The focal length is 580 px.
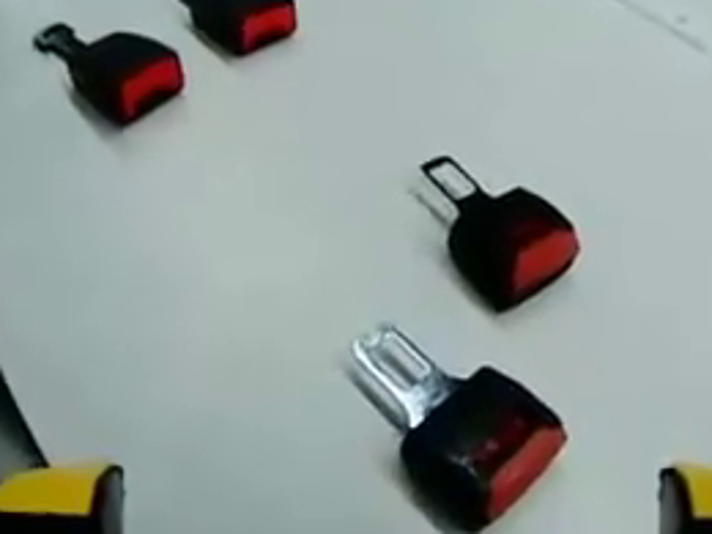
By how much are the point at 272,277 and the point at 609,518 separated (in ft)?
0.598

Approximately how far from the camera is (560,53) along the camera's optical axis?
40.4 centimetres

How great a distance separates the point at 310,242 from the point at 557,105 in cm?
20.1

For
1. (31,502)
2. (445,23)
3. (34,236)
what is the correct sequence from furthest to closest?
(445,23), (34,236), (31,502)

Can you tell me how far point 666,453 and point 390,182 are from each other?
0.196 m

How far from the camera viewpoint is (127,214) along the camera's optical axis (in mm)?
279

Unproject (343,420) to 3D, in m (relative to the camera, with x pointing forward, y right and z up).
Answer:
(0.227, -0.005, -0.062)

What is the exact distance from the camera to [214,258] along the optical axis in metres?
0.268

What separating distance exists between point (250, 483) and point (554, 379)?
13.6 cm

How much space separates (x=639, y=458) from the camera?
0.727 ft

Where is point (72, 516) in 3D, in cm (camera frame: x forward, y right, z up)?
(7.3, -4.1, -3.7)

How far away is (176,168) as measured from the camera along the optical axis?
0.987ft

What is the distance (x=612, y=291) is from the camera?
0.898 ft

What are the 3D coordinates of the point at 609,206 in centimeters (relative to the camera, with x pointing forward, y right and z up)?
(30.9, 14.5, 3.3)

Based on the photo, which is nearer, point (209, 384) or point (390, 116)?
point (209, 384)

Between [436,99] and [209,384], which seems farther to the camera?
[436,99]

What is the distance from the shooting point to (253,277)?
26.3 centimetres

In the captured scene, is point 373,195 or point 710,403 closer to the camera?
point 710,403

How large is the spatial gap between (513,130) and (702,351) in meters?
0.174

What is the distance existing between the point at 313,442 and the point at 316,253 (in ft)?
0.306

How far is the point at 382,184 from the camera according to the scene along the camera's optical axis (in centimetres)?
30.4

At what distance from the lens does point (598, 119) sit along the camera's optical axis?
357 millimetres

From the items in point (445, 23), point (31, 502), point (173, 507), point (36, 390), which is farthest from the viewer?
point (445, 23)
